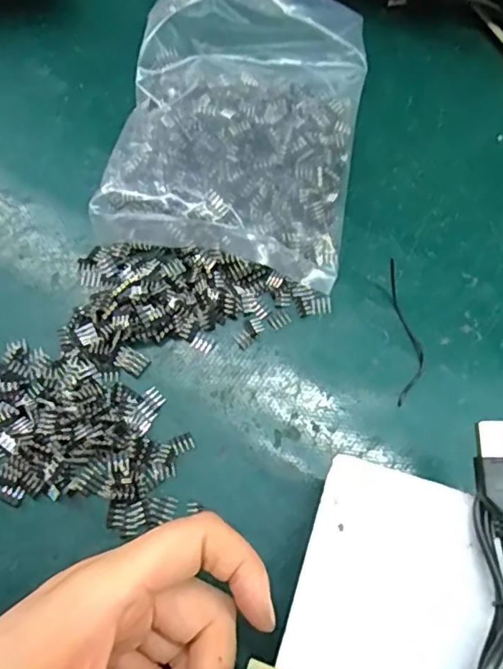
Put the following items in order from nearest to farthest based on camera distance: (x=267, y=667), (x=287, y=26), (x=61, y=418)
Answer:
1. (x=267, y=667)
2. (x=61, y=418)
3. (x=287, y=26)

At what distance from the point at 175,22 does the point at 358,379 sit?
21.7 centimetres

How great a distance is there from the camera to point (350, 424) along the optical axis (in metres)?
0.25

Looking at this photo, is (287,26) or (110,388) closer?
(110,388)

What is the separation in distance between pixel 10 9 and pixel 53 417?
257mm

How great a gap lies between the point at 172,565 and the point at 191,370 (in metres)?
0.10

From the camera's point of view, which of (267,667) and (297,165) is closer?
(267,667)

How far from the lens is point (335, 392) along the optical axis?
25.8 cm

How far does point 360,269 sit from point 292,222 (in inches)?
1.63

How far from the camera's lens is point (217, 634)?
19.1cm

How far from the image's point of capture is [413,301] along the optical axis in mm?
274

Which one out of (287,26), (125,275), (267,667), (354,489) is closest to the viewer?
(267,667)

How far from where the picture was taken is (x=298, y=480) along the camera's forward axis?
0.796 ft

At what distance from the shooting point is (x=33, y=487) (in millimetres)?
240

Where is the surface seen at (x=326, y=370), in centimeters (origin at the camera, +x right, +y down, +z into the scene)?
(3.5, 1.7, 26.1)

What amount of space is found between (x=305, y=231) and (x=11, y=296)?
147mm

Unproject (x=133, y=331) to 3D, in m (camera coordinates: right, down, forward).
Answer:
(-0.055, -0.001, 0.262)

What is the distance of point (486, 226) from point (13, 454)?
25.2 cm

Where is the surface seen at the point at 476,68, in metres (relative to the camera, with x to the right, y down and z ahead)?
(0.132, -0.157, 0.330)

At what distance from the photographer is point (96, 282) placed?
276mm

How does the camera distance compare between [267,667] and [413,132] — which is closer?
[267,667]

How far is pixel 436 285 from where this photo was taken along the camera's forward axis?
0.912 feet

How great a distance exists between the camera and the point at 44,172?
0.30 m
